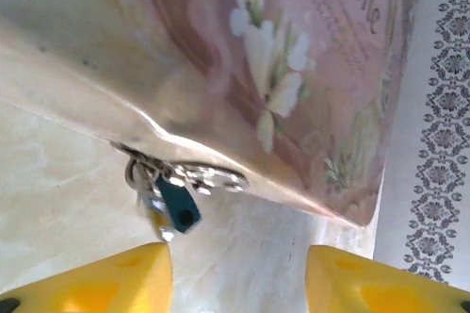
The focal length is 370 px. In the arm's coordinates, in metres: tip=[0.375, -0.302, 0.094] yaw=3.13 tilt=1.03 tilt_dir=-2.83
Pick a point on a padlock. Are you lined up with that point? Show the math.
Padlock: pixel (174, 205)
Where the gripper would land if lowered vertically: (164, 236)
Error right in the picture ~ 0.001 m
Error up in the picture ~ 0.009 m
Picture right, in the arm's axes = (cos(yaw), sin(yaw)) = (cos(3.13), sin(3.13)) = (-1.000, 0.012)
Picture up, in the arm's axes = (-sin(yaw), cos(yaw)) = (-0.012, -1.000)
Move = error right * picture right + error up * picture up = 0.001 * (-1.000, 0.012) + 0.009 * (-0.012, -1.000) = (-0.001, -0.009) m
Target = tip + move = (0.375, -0.302) + (-0.001, -0.009) = (0.374, -0.311) m
Length of the move = sqrt((-0.001)**2 + (-0.009)**2) = 0.009 m
Lined up (within 0.02 m)? 0.009 < 0.02, so yes
